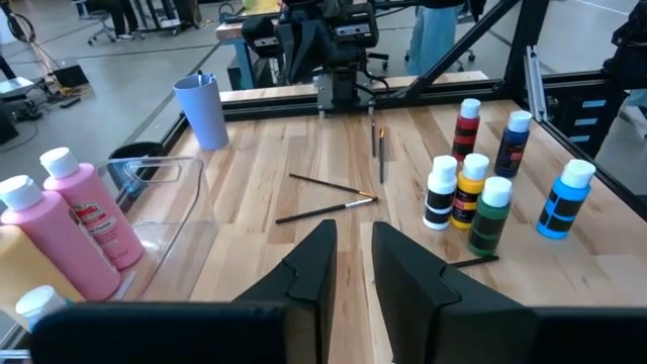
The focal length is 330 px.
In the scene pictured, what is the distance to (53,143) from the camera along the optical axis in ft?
8.923

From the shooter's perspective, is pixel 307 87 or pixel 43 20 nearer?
pixel 307 87

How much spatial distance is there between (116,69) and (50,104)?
97.8 cm

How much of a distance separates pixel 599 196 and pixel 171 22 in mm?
6052

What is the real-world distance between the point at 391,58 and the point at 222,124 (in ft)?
10.018

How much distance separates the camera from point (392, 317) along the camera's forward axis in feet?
0.270

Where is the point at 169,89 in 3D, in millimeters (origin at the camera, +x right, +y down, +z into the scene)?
(-1664, -1014, 3460)

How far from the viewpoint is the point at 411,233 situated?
1.407 ft

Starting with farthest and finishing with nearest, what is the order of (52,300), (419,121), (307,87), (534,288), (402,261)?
1. (307,87)
2. (419,121)
3. (534,288)
4. (52,300)
5. (402,261)

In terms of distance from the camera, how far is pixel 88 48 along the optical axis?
4821mm

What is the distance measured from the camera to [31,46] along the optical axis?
4.032 m

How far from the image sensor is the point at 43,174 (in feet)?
7.643

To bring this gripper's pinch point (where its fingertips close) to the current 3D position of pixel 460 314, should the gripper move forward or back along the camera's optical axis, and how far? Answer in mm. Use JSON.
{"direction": "back", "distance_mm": 58}

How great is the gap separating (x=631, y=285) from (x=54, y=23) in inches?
264.07

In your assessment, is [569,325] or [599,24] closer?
[569,325]

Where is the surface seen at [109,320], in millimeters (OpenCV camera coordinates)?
(-23, 14, 34)

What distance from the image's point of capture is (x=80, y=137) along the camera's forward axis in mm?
2781

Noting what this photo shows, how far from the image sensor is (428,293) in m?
0.062

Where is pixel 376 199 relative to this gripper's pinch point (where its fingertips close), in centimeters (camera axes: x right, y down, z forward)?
(6.5, 0.3, 37.8)

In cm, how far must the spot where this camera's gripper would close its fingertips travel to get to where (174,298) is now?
34.9

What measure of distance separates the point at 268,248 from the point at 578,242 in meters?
0.385

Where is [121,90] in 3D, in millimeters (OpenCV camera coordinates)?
(-2257, -1044, 3588)

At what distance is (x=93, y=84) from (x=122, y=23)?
1537 millimetres

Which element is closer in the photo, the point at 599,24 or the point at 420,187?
the point at 420,187

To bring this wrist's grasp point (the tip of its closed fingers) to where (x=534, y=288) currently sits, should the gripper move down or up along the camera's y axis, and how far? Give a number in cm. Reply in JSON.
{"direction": "down", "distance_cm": 9.3}

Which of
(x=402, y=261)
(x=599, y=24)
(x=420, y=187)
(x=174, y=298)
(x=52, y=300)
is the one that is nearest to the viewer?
(x=402, y=261)

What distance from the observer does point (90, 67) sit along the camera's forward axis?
14.095ft
